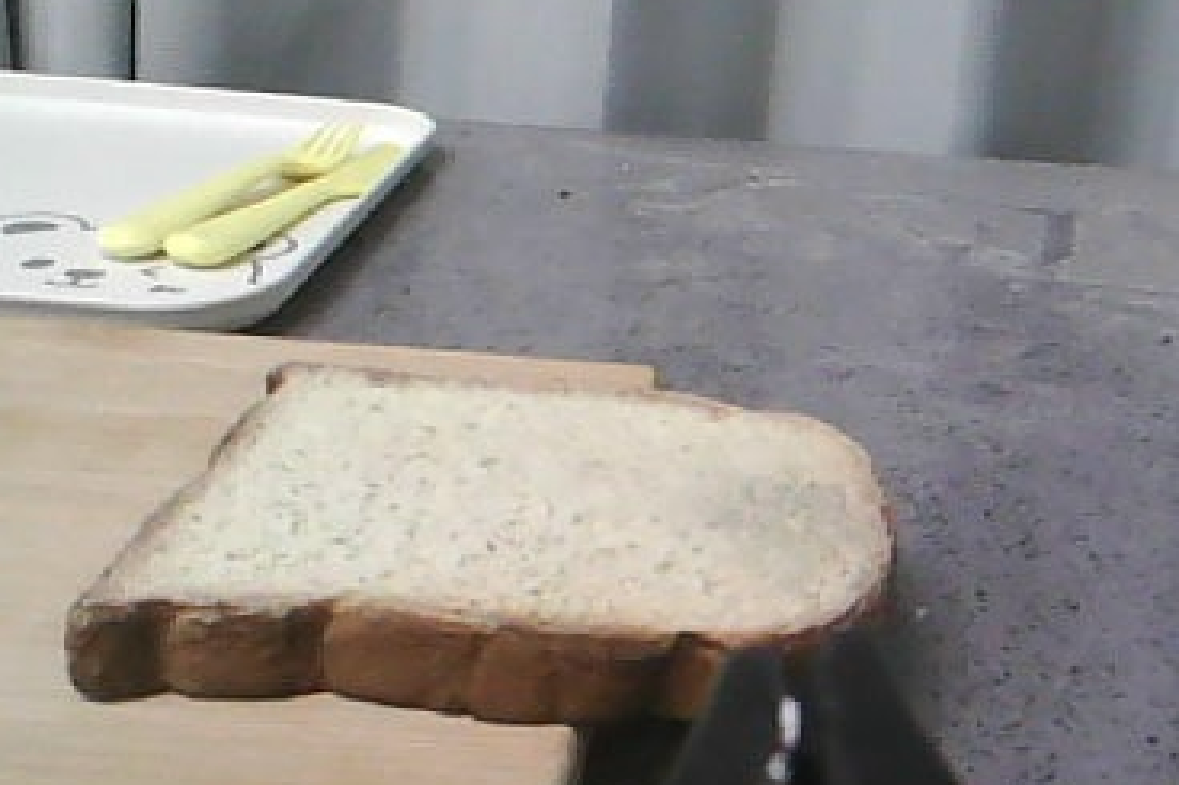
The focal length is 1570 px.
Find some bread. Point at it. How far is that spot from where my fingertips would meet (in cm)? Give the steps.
Where the fingertips would meet: pixel (825, 764), depth ≈ 11.7 cm
Bread: pixel (491, 552), depth ≈ 29.0 cm
Ahead = object depth - fingertip depth = 29.0 - 11.7 = 17.3 cm
Right of the fingertips ≈ -5.7 cm
Down from the fingertips ≈ 0.9 cm
Straight-line distance = sqrt(ahead^2 + right^2 + down^2) = sqrt(17.3^2 + (-5.7)^2 + 0.9^2) = 18.2 cm
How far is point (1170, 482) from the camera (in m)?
0.419
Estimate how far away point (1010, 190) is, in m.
0.700
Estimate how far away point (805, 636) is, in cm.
27.5
